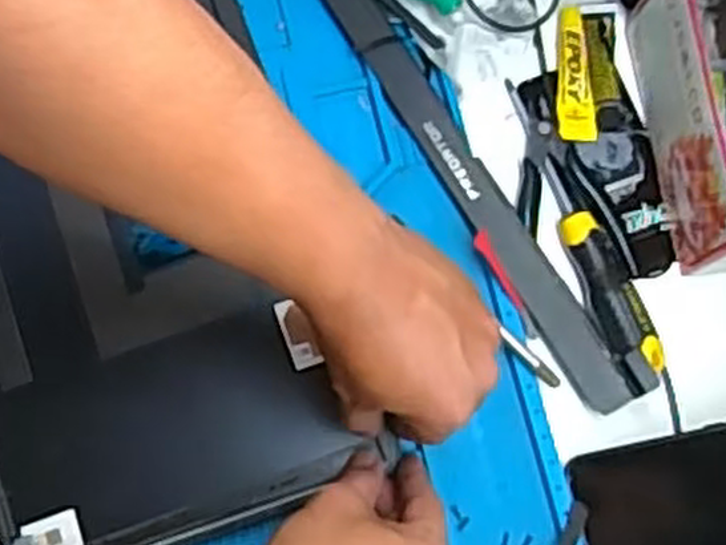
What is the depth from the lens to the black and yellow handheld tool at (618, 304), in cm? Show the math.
Edge pixels: (567, 215), (657, 387)
Actual span parallel to the image plane ≈ 11.4 cm
Span in the image = √((657 - 567)² + (387 - 215)²) = 194 px
Focal length ≈ 990 px
Distance from the camera = focal length · actual span / span in the image = 990 · 11.4 / 194 = 58.2 cm
